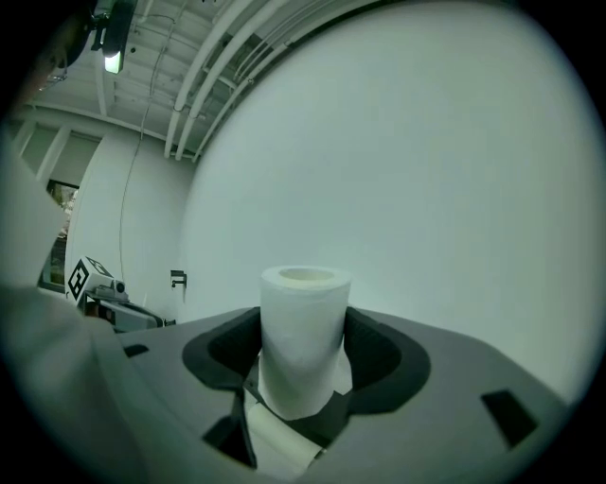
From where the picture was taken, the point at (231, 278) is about 0.351 m away.
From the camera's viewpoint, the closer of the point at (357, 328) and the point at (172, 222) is the point at (357, 328).
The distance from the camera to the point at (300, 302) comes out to 0.068 m.
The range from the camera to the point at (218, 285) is 0.404 m.
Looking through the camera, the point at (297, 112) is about 0.290 m away.
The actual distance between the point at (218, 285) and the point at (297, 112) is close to 0.541 m.
